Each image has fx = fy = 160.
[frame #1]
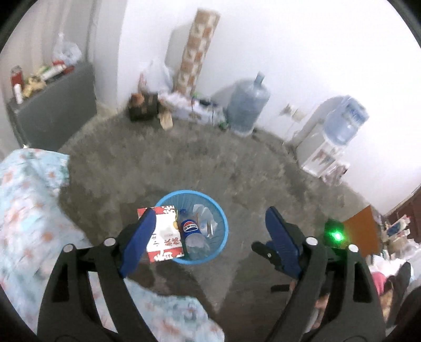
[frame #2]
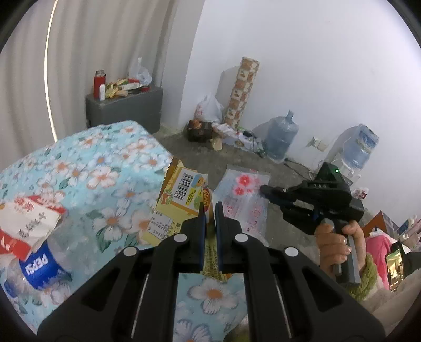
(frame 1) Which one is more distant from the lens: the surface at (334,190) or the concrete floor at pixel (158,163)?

The surface at (334,190)

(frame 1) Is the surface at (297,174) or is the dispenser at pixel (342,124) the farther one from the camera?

The surface at (297,174)

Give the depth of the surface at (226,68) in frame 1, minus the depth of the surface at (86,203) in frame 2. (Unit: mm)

847 millimetres

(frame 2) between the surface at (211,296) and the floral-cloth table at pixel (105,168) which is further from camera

The floral-cloth table at pixel (105,168)

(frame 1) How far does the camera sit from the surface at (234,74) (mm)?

1096 millimetres

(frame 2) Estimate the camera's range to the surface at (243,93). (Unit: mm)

1313 millimetres

